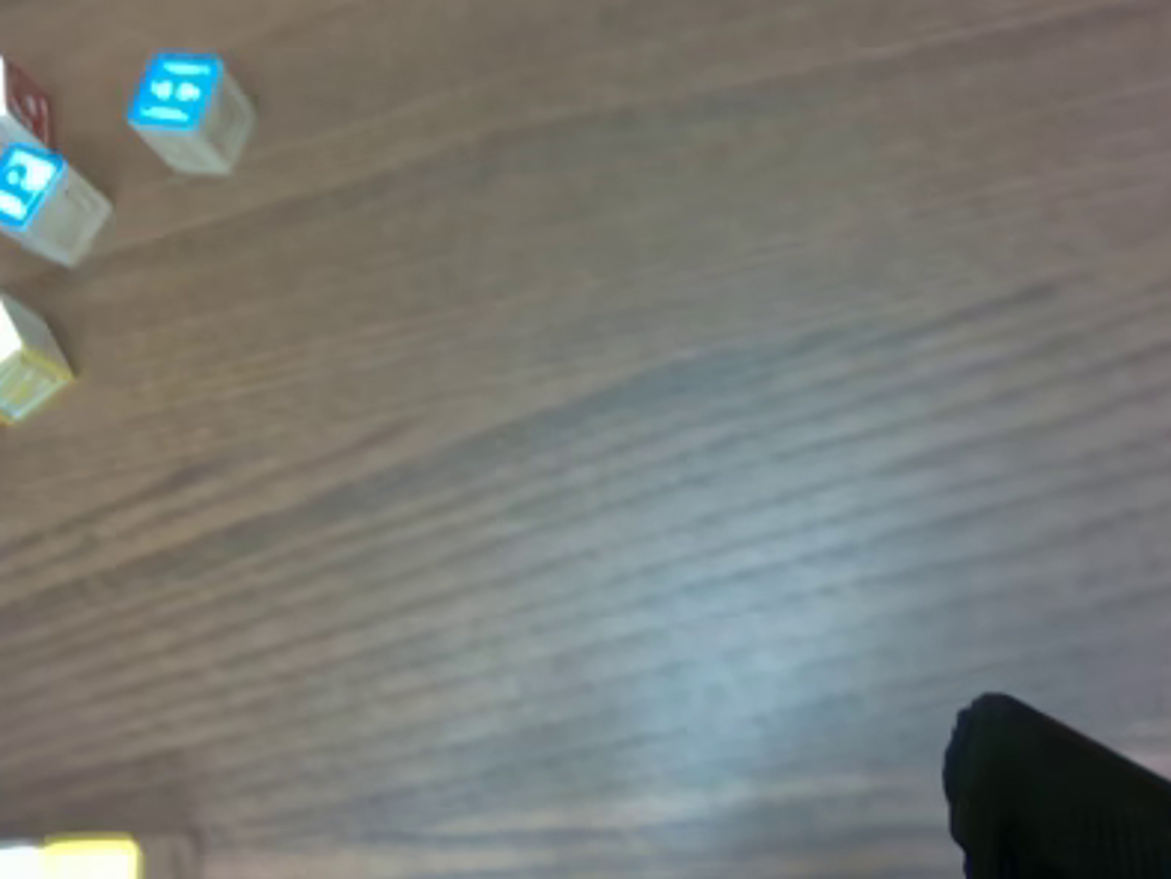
(1) The blue-bordered cube seen at column 188, row 114: how wide?
Solution: 42 mm.
(2) I'd like to know the distance between the yellow cube seen at column 4, row 366 and the blue-bordered cube seen at column 188, row 114.
Solution: 107 mm.
